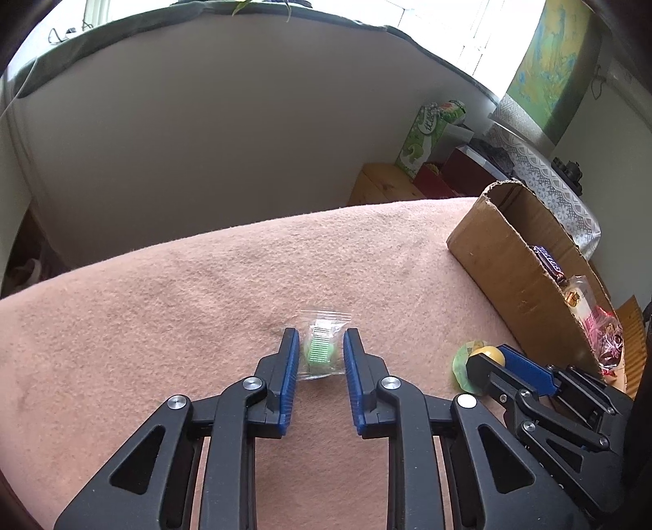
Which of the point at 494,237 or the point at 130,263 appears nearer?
the point at 130,263

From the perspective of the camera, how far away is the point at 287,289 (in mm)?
144

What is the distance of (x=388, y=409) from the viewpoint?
0.071m

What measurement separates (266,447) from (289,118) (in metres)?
0.618

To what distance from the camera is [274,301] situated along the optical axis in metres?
0.139

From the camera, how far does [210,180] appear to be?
21.96 inches

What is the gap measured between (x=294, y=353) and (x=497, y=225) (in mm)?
164

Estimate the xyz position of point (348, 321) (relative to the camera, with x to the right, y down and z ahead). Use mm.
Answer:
(16, 29, 140)

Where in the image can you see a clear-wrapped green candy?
[319, 356]

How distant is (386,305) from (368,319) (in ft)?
0.057

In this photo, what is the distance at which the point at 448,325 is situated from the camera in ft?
0.515

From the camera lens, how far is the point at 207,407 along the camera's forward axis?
0.228ft

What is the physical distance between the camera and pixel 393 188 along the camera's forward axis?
727 mm

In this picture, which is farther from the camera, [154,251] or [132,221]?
[132,221]

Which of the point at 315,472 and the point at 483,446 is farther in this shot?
the point at 315,472

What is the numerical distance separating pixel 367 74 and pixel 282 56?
0.231 m

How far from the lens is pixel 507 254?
0.485 ft

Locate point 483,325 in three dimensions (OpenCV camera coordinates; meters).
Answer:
(0.128, 0.043, 0.164)
